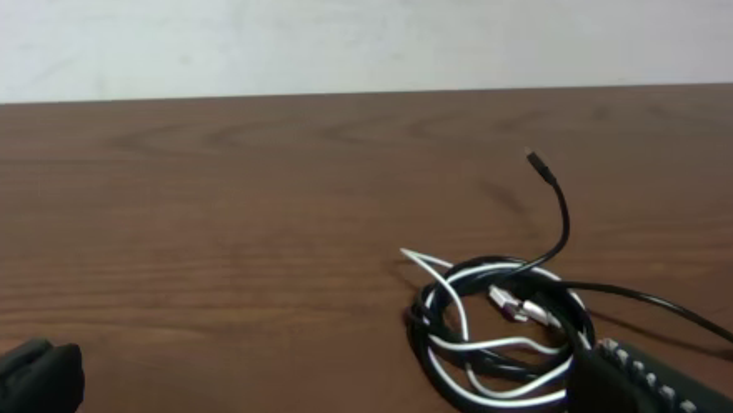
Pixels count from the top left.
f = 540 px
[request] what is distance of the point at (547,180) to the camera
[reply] ~49.2 centimeters
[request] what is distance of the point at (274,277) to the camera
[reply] ~35.8 centimeters
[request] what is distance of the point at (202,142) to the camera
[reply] ~49.6 centimeters
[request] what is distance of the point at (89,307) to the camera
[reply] ~31.9 centimeters
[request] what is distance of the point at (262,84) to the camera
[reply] ~58.6 centimeters
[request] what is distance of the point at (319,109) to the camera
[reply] ~58.1 centimeters
